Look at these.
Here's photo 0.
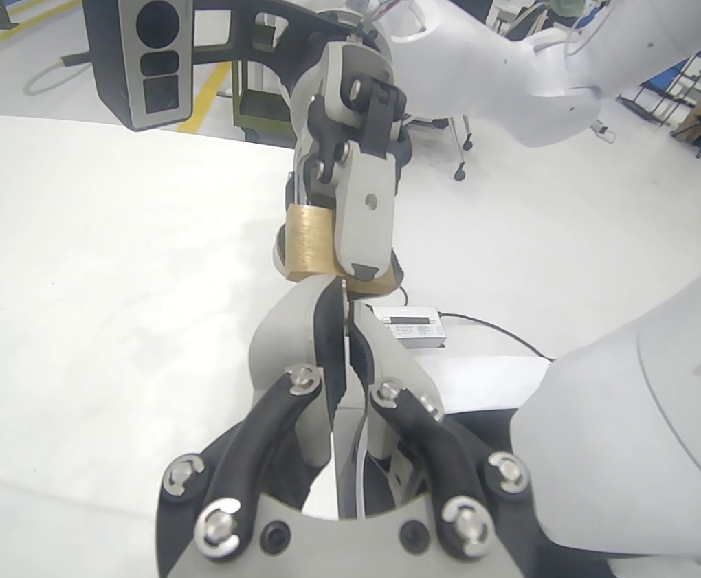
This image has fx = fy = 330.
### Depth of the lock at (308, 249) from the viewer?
Estimated at 12.9cm.

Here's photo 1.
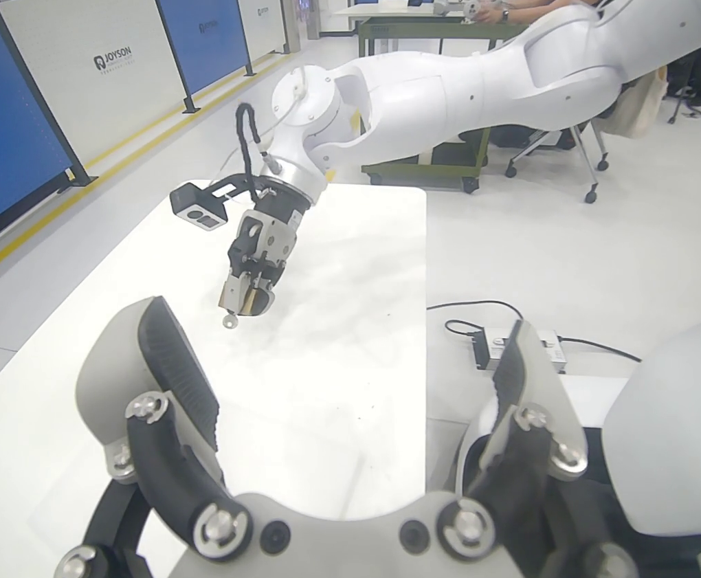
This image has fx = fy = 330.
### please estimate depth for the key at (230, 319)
Maybe 39.2cm.

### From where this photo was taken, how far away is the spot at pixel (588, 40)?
Roughly 31.9cm.

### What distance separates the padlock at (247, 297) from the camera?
Its depth is about 38.4cm.

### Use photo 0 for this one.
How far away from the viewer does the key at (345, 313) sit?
Roughly 12.3cm.

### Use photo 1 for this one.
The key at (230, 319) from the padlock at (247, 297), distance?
Best guess: 3.6cm.

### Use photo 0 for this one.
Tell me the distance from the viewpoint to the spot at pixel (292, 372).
About 9.3cm from the camera.

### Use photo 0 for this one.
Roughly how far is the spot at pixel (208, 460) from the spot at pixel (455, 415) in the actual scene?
It's about 63.0cm.

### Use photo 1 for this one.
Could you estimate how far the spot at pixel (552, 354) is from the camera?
102.8cm.

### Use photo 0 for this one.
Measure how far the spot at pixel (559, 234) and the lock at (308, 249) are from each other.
Just about 211.8cm.

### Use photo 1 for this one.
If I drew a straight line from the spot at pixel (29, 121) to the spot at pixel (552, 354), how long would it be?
Somewhere around 279.3cm.

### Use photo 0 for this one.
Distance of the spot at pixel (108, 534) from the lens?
I'd estimate 21.8cm.

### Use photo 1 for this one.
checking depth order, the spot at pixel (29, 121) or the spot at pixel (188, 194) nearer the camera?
The spot at pixel (188, 194) is the nearer one.

